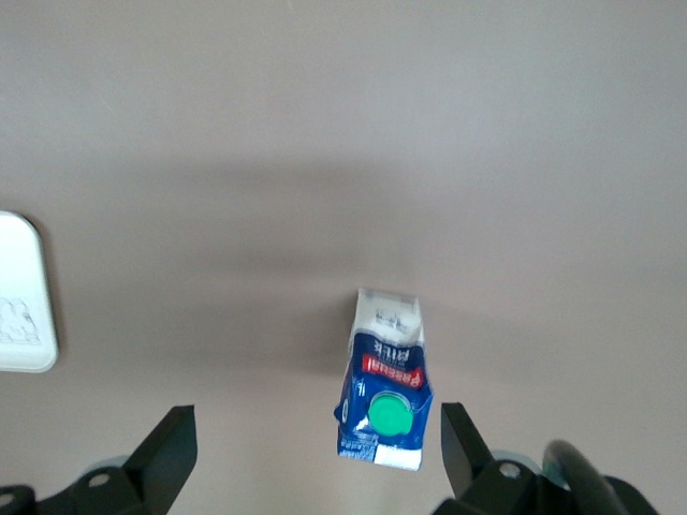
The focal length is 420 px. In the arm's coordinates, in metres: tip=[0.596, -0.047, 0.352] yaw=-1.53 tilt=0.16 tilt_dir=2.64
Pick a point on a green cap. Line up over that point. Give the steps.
Green cap: pixel (390, 413)
Where the gripper would land: (358, 235)
Error right in the image ≈ 0.035 m
Error up in the image ≈ -0.110 m
Image right, in the arm's axes = (cos(yaw), sin(yaw)) = (cos(-1.53), sin(-1.53)) = (0.041, -0.999)
Image up, in the arm's axes = (-sin(yaw), cos(yaw)) = (0.999, 0.041)
Move = error right · image right + error up · image up = 0.035 · (0.041, -0.999) + (-0.110) · (0.999, 0.041) = (-0.108, -0.039) m
Goal = tip + move = (0.596, -0.047) + (-0.108, -0.039) = (0.488, -0.086) m
Length of the move = √((-0.108)² + (-0.039)²) = 0.115 m
Lined up already (within 0.02 m)? 0.115 ≥ 0.02, so no
